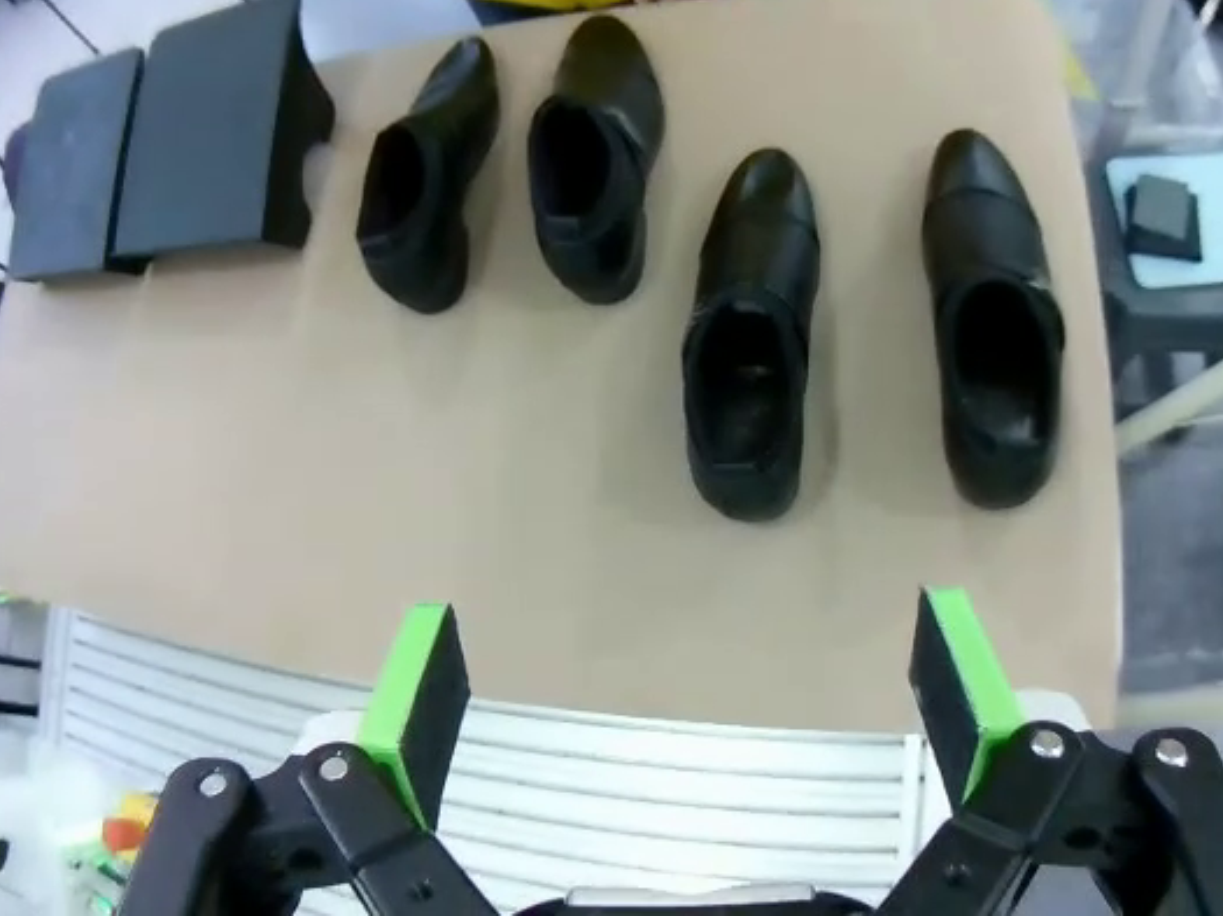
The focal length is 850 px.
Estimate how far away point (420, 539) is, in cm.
60.5
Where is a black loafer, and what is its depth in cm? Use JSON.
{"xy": [746, 355], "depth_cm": 55.6}
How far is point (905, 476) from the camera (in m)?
0.540
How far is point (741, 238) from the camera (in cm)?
55.6
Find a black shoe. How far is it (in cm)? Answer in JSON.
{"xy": [599, 122], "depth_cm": 58.1}
